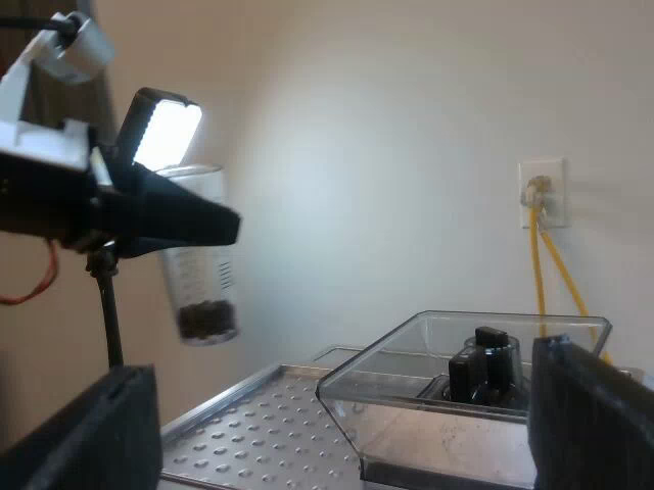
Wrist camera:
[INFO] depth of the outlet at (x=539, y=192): 1.109 m
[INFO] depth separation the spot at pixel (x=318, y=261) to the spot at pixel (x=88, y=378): 0.476 m
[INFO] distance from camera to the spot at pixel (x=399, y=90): 1.222 m
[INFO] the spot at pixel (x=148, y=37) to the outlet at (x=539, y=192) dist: 0.991 m
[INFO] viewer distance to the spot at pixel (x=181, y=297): 0.404 m
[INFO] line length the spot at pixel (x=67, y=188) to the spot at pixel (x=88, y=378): 1.632 m
